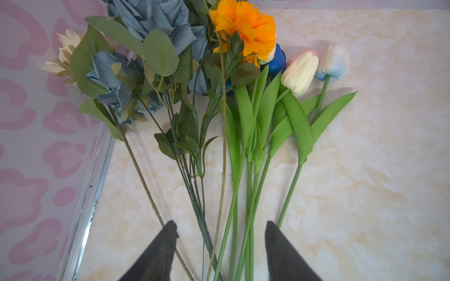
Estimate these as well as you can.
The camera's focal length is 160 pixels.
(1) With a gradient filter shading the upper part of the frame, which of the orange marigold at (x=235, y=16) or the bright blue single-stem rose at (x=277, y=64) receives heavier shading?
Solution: the orange marigold
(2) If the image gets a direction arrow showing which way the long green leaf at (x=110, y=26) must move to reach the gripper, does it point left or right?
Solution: right
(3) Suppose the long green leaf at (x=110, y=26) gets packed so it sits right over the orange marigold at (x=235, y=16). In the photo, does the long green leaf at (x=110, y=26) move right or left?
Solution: right
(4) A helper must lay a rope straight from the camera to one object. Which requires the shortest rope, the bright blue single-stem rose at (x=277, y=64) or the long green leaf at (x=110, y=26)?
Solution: the long green leaf
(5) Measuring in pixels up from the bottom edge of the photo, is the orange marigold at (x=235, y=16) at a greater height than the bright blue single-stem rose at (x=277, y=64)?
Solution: yes
